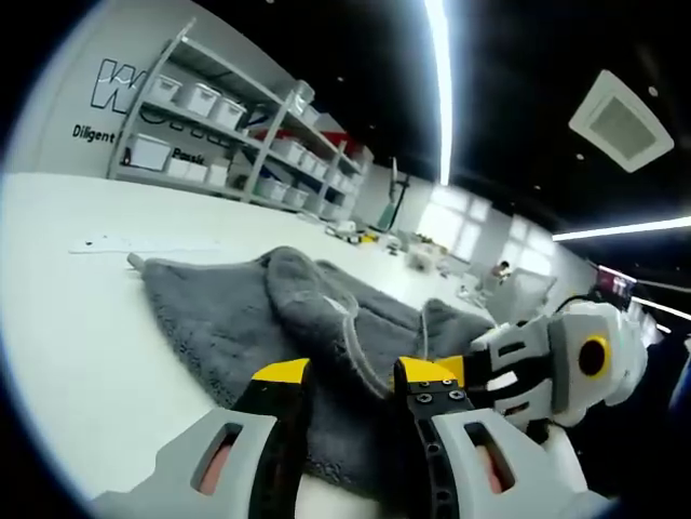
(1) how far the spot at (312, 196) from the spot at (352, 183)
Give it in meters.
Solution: The 3D distance between the spot at (312, 196) and the spot at (352, 183) comes to 1.13 m.
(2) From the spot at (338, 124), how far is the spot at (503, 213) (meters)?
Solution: Measured point to point, the spot at (338, 124) and the spot at (503, 213) are 4.94 m apart.
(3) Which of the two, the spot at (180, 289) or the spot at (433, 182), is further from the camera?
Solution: Comparing how far the spot at (180, 289) and the spot at (433, 182) are from the camera, the farther is the spot at (433, 182).
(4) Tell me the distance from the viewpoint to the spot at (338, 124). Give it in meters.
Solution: Measured from the camera, the spot at (338, 124) is 4.21 m away.
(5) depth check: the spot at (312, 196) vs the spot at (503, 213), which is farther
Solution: Given the spot at (312, 196) and the spot at (503, 213), the farther one from the lens is the spot at (503, 213).
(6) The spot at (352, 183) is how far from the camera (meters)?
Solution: From the viewpoint of this photo, the spot at (352, 183) is 4.66 m away.
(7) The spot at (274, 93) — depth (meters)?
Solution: Along the camera's viewing axis, the spot at (274, 93) is 2.27 m out.
